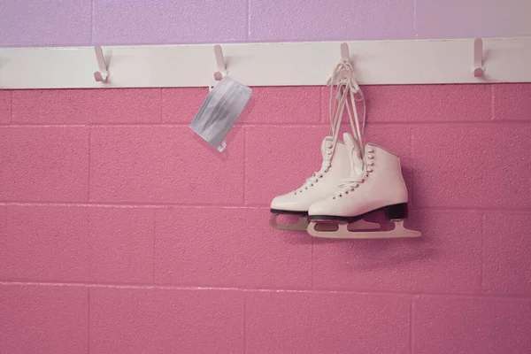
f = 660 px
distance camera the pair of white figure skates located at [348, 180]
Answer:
166.5 cm.
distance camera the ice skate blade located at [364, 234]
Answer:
165.7 cm.
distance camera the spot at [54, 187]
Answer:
183.7 cm.
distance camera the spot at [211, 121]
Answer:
178.3 cm.
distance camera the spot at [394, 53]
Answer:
172.8 cm.
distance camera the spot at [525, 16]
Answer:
171.3 cm.
